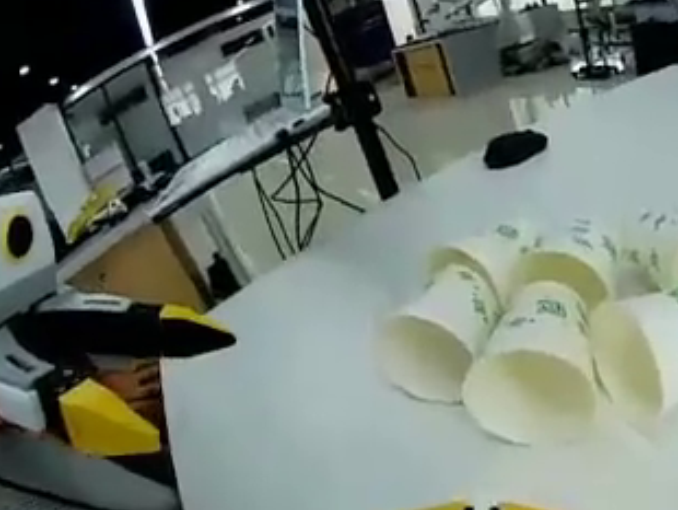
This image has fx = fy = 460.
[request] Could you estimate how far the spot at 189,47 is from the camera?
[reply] 5.57 meters
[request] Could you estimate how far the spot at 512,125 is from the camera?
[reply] 3.07 meters
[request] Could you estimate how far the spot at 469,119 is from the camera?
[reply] 3.61 meters
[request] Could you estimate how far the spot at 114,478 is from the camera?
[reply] 0.29 meters
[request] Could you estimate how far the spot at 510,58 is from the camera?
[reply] 4.43 meters
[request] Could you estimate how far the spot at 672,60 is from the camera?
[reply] 2.58 meters
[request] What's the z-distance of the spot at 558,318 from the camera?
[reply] 0.23 meters
